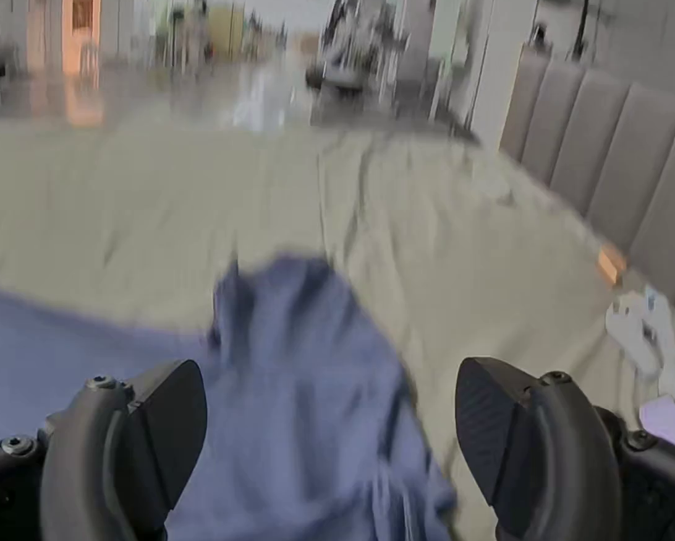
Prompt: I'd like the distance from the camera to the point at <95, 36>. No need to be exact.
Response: approx. 4.7 m

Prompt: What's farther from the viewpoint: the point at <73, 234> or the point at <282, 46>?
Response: the point at <282, 46>

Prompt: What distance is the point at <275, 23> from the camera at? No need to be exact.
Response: approx. 5.7 m

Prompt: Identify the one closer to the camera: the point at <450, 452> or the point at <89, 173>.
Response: the point at <450, 452>

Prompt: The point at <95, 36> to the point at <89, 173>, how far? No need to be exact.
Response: approx. 7.2 m

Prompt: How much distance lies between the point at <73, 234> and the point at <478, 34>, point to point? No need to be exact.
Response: approx. 3.8 m

